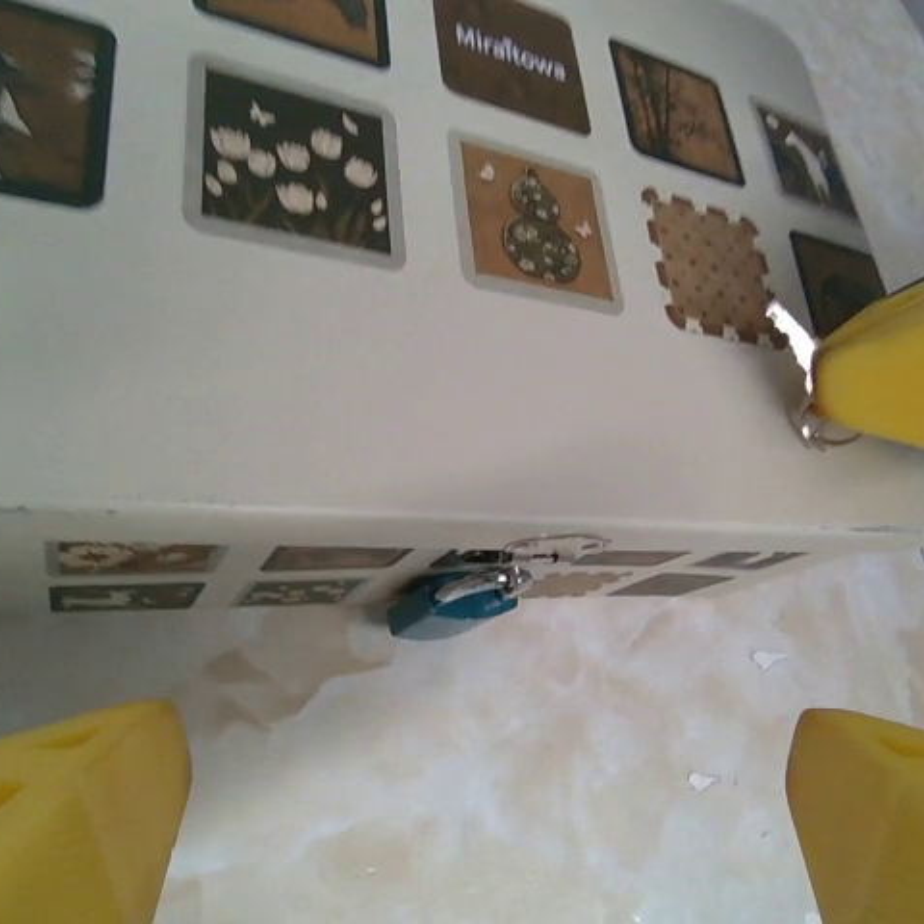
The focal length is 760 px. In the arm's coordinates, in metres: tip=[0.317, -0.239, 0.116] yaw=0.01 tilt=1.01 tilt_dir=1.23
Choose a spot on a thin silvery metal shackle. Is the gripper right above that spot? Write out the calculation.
Thin silvery metal shackle: at (474, 582)
Going straight down, the gripper lands at: (275, 788)
Offset right in the picture ≈ 0.025 m
Offset up in the picture ≈ 0.041 m
Picture right, in the arm's axes = (cos(yaw), sin(yaw)) = (cos(0.01), sin(0.01)) = (1.000, 0.010)
Picture up, in the arm's axes = (-sin(yaw), cos(yaw)) = (-0.010, 1.000)
Move = offset right * picture right + offset up * picture up = 0.025 * (1.000, 0.010) + 0.041 * (-0.010, 1.000) = (0.025, 0.041) m
Goal = tip + move = (0.317, -0.239) + (0.025, 0.041) = (0.342, -0.198) m
Length of the move = sqrt(0.025^2 + 0.041^2) = 0.048 m
Lined up (within 0.02 m)? 0.048 >= 0.02, so no
